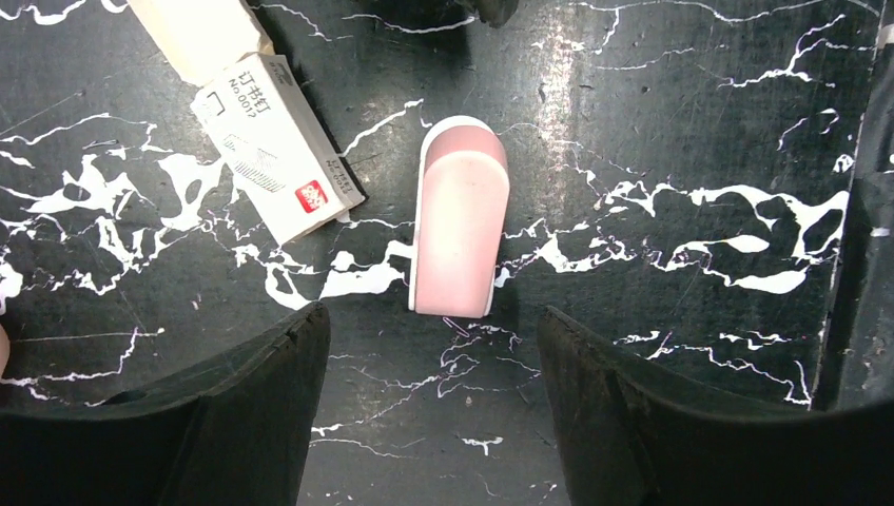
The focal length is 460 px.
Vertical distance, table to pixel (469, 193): 2.1 inches
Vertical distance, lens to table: 6.5 inches
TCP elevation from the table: 0.9 inches
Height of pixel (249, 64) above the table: 0.8 inches
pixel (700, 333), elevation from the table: 0.0 inches
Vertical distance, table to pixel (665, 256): 0.0 inches
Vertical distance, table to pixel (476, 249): 1.7 inches
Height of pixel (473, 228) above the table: 1.9 inches
